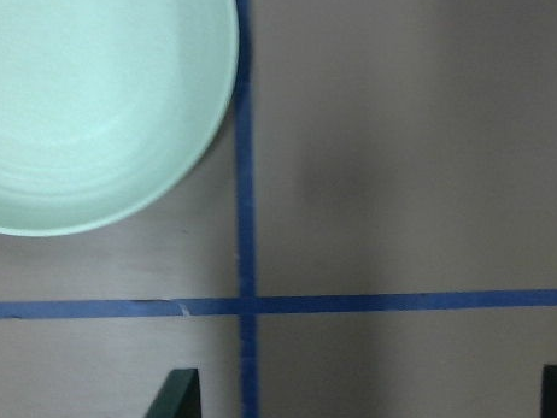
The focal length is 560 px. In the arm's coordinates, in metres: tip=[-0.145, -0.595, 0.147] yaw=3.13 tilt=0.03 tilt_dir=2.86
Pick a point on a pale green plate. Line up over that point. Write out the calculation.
Pale green plate: pixel (88, 0)
Going straight down, the gripper lands at: (339, 254)
Error right in the image ≈ -0.127 m
Error up in the image ≈ 0.136 m
Image right, in the arm's axes = (cos(yaw), sin(yaw)) = (cos(3.13), sin(3.13)) = (-1.000, 0.012)
Image up, in the arm's axes = (-sin(yaw), cos(yaw)) = (-0.012, -1.000)
Move = error right × image right + error up × image up = -0.127 × (-1.000, 0.012) + 0.136 × (-0.012, -1.000) = (0.125, -0.138) m
Target = tip + move = (-0.145, -0.595) + (0.125, -0.138) = (-0.020, -0.733) m
Length of the move = √(0.125² + (-0.138)²) = 0.186 m
Already lined up (within 0.02 m)? 0.186 ≥ 0.02, so no
